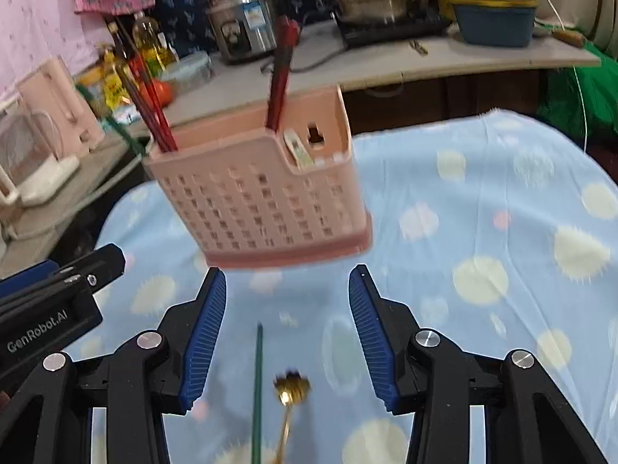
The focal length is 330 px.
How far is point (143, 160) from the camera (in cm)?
28.9
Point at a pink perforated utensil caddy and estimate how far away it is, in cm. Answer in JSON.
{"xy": [232, 181], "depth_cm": 27.8}
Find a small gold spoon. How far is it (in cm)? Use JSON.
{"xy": [292, 387], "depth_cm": 22.1}
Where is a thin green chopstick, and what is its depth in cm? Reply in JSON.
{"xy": [259, 333], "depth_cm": 27.8}
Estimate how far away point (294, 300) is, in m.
0.295
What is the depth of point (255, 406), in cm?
22.3
